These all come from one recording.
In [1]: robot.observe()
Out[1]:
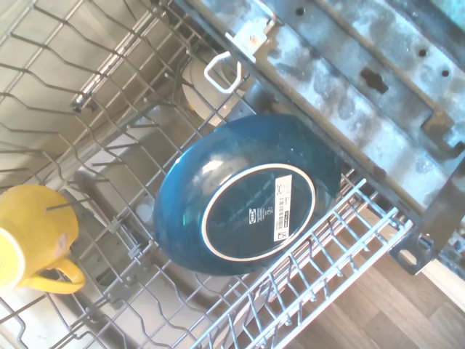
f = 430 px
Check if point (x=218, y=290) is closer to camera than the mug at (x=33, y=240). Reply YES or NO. NO
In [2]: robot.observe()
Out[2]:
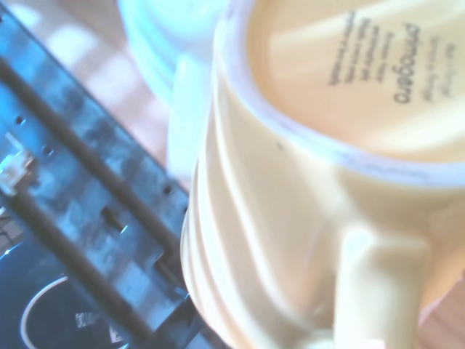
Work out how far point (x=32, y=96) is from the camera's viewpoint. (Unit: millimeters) approximately 307 millimeters
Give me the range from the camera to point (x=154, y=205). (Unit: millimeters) approximately 295 millimeters
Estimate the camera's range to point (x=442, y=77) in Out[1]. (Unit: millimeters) approximately 281 millimeters
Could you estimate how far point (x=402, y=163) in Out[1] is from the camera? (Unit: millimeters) approximately 284 millimeters
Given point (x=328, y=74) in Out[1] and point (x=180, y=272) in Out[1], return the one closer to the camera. point (x=328, y=74) in Out[1]
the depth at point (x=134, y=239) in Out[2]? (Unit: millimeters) approximately 294 millimeters
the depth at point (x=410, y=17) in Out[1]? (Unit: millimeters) approximately 285 millimeters
